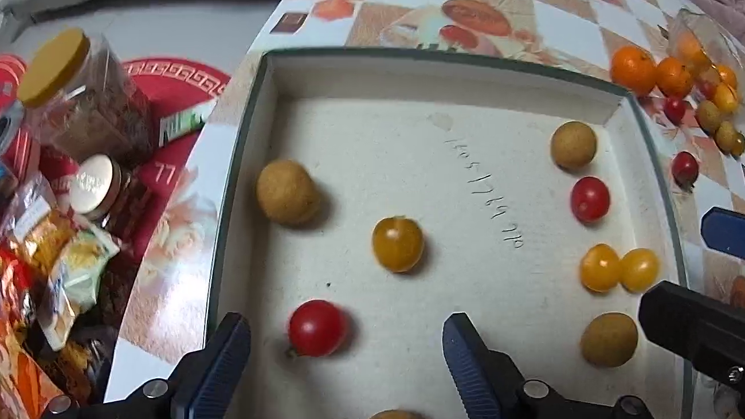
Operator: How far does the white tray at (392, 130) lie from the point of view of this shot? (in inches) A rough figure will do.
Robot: Roughly 7 inches from the viewpoint.
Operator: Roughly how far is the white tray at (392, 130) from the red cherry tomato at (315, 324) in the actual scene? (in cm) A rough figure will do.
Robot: roughly 10 centimetres
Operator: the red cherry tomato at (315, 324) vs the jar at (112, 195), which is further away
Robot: The jar is more distant.
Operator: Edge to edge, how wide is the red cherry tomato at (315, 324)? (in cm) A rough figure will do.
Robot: I'd put it at 2 centimetres.
